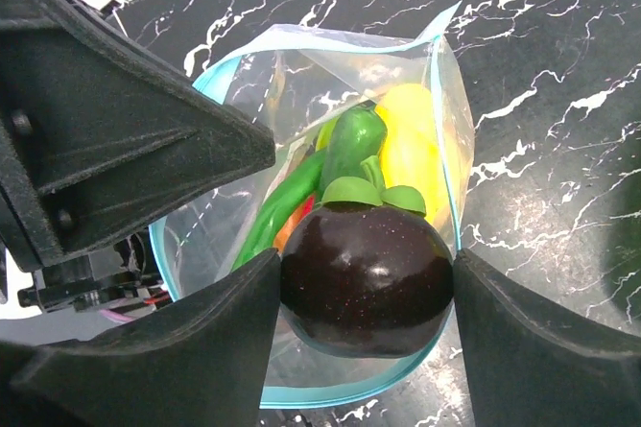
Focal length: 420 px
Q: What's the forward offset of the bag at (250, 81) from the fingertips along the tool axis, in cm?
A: around 4.2cm
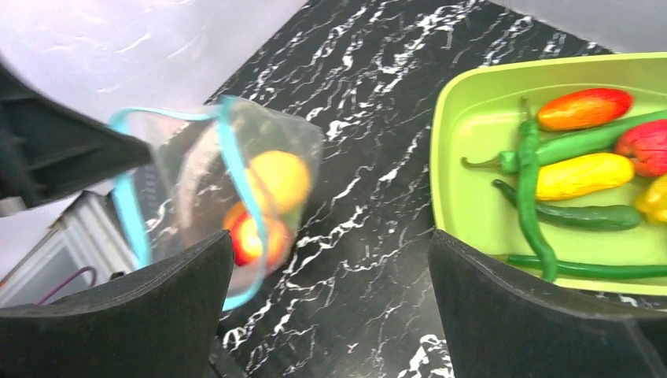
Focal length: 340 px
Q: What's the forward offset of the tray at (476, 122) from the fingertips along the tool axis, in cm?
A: around 32.0cm
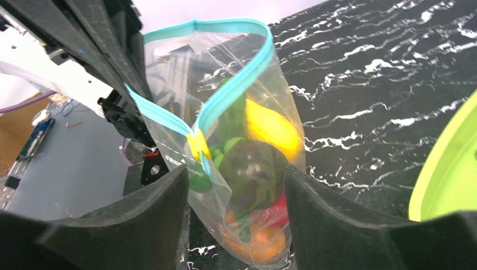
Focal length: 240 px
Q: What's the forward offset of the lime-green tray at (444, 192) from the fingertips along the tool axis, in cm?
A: around 4.2cm
